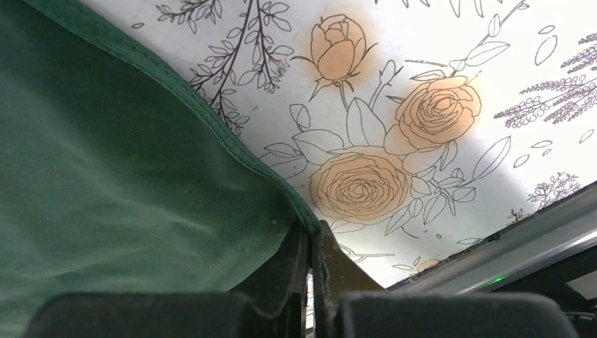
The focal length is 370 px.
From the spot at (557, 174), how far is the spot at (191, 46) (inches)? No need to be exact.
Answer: 5 in.
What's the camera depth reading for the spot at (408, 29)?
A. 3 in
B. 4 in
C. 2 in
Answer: B.
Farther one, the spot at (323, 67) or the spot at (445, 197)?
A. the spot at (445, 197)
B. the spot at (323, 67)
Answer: A.
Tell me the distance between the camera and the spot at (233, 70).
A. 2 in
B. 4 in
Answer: B.
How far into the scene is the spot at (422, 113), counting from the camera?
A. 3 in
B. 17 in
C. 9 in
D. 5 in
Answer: D.
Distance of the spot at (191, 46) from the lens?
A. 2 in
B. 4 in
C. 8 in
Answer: B.
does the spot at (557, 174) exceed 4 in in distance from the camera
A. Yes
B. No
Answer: A.
